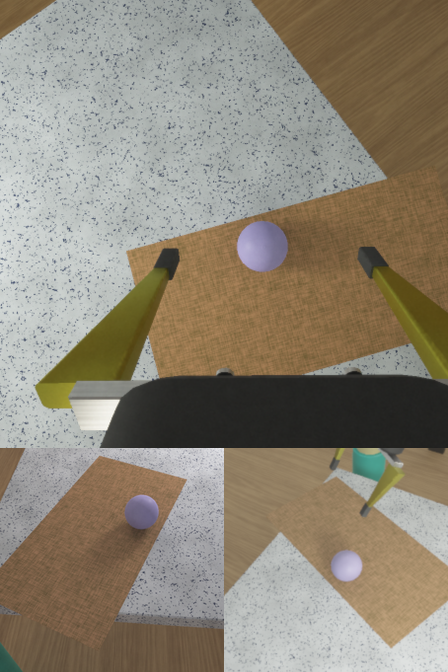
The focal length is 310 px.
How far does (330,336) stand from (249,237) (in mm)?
172

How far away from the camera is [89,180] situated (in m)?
0.416

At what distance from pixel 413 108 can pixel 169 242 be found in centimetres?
117.3

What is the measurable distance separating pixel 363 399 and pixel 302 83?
0.408 metres

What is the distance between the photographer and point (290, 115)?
401 mm

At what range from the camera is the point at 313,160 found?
396mm

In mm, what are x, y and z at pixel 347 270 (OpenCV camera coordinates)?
(159, 60, 387)

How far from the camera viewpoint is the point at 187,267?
401 mm

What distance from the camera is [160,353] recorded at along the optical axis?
39.9 cm

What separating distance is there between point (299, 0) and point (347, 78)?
358mm

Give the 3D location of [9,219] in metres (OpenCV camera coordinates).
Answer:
(-0.272, -0.006, 0.421)

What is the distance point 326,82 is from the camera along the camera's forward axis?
3.817ft

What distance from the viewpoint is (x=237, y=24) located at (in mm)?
411

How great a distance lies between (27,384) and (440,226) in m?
0.561

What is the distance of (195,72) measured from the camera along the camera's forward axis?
412mm

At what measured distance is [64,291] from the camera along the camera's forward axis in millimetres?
412

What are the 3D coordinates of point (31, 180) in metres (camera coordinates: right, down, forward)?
(-0.245, -0.055, 0.421)
